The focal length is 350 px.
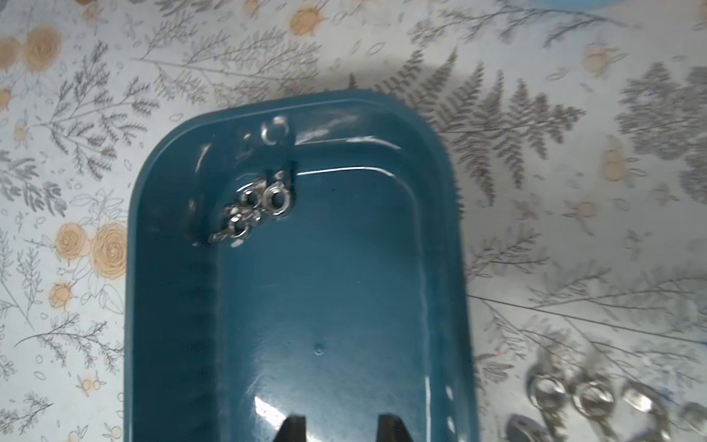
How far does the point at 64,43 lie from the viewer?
29.0 centimetres

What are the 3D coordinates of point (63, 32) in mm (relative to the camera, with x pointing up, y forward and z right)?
(147, 291, -244)

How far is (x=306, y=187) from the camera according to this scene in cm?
23.2

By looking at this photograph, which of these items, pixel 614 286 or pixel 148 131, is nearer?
pixel 614 286

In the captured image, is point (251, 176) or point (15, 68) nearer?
point (251, 176)

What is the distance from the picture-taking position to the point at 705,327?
186mm

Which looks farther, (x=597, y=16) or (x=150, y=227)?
(x=597, y=16)

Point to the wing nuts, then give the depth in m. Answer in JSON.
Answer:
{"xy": [256, 210], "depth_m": 0.230}

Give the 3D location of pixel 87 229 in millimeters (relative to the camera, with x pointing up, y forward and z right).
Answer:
(-7, 263, -205)

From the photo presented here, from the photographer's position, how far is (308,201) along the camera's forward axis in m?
0.23

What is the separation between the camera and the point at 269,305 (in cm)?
22.5

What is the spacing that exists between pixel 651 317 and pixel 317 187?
0.646ft

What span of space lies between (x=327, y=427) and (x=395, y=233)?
11.8cm

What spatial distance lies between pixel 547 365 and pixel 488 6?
203 millimetres

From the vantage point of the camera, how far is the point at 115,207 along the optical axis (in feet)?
0.85

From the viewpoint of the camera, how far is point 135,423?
0.17 metres

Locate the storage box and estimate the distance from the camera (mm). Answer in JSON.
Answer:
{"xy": [332, 301], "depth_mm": 218}

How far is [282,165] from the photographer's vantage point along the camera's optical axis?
228 mm

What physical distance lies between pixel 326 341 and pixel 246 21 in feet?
0.72
